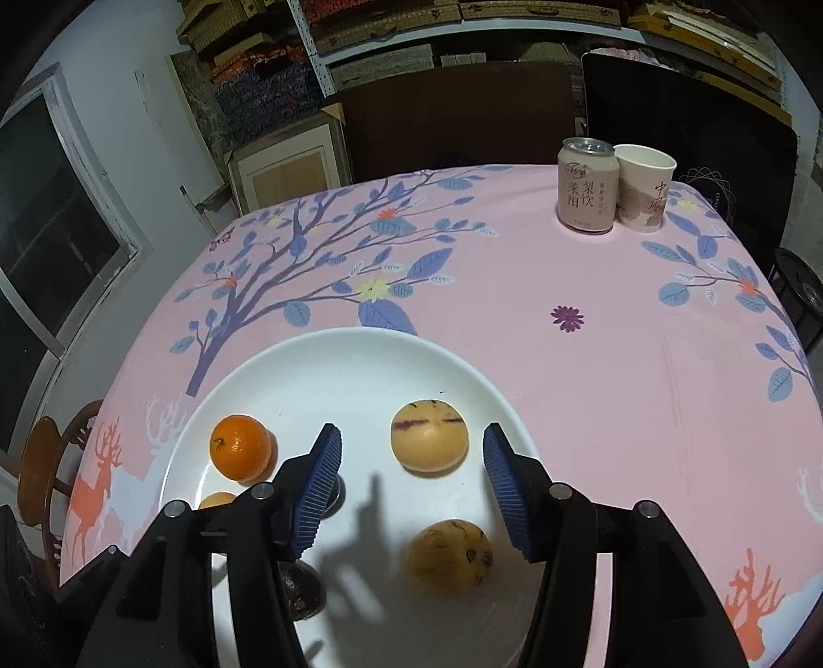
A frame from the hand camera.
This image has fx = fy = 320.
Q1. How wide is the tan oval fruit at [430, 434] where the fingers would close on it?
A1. A gripper closing on the tan oval fruit at [430, 434] needs an opening of about 1.6 inches.

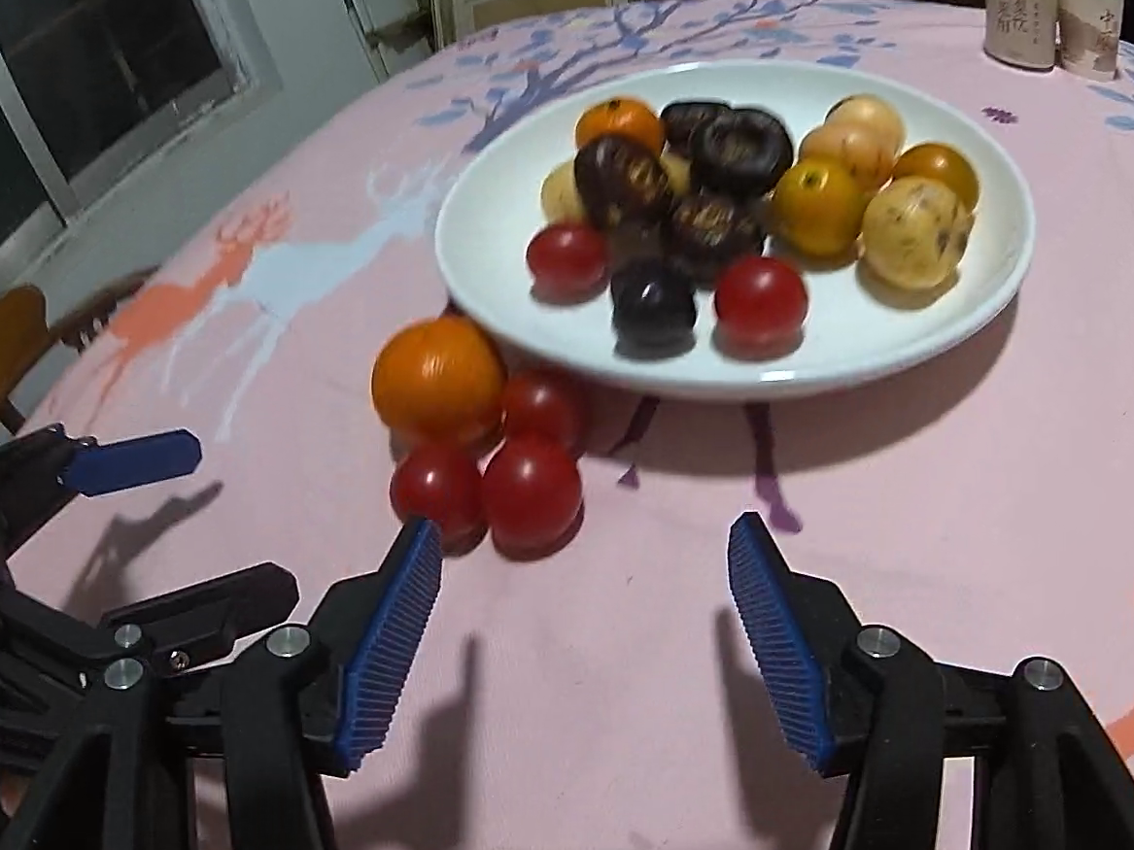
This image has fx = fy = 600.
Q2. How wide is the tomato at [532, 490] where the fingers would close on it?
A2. A gripper closing on the tomato at [532, 490] needs an opening of about 1.1 inches.

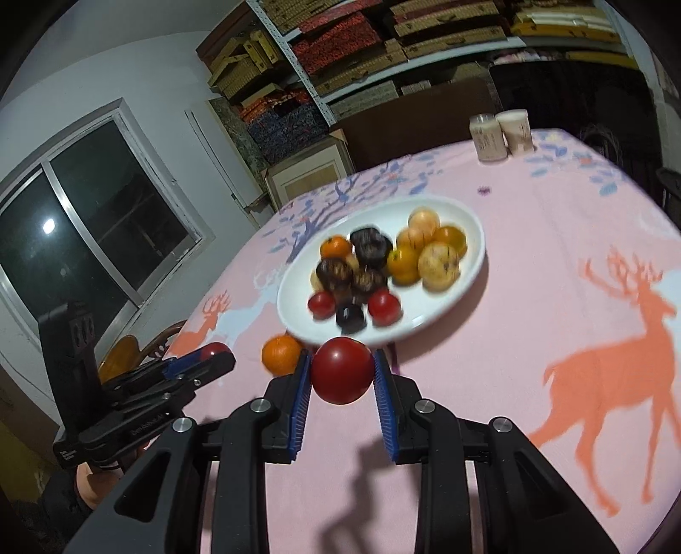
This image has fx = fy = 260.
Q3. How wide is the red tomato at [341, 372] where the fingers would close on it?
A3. A gripper closing on the red tomato at [341, 372] needs an opening of about 1.1 inches.

